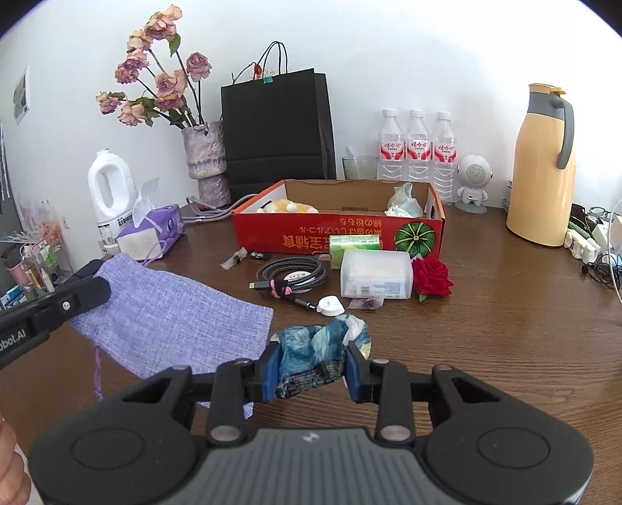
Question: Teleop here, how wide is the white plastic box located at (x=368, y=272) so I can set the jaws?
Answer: 3.3 inches

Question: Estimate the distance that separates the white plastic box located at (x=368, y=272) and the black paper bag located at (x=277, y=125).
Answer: 17.8 inches

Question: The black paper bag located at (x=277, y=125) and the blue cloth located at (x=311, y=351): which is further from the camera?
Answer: The black paper bag

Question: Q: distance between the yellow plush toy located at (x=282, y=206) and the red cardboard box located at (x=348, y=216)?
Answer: 4.4 inches

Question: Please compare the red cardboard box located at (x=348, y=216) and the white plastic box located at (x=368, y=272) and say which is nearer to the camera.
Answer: The white plastic box

